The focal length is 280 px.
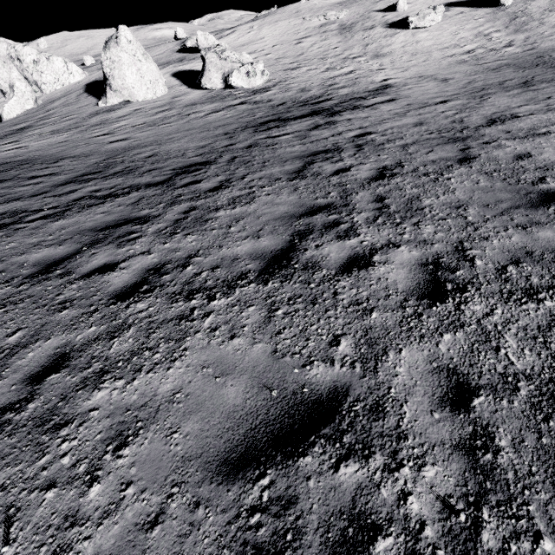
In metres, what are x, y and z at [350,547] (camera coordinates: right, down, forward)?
(0.45, 1.66, 1.70)

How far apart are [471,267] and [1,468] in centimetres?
528

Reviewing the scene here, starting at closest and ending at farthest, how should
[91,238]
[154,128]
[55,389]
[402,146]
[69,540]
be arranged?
[69,540], [55,389], [91,238], [402,146], [154,128]

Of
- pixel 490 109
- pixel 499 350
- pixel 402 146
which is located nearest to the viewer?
pixel 499 350

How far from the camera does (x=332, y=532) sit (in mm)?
1764

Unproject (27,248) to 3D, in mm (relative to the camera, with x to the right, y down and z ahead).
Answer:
(-5128, -595, 5688)

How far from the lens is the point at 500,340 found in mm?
2721

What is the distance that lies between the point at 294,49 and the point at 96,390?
122ft

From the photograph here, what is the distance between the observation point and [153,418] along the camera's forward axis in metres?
2.48

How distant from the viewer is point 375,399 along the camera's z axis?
2398 millimetres

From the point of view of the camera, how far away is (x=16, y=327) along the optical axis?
12.2ft

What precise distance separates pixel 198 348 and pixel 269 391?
3.22ft

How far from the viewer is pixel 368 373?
2.60 metres

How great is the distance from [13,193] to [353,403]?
12.3 metres

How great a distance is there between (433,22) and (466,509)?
40.8 m

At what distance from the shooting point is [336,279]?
3736 millimetres

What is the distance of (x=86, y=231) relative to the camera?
6051mm

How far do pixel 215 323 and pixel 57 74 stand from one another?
50487 mm

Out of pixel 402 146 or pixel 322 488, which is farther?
pixel 402 146

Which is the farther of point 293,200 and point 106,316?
point 293,200

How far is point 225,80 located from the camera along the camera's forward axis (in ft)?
71.1

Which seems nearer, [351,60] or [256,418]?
[256,418]

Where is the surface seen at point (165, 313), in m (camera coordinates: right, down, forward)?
(-1.45, 0.46, 3.58)
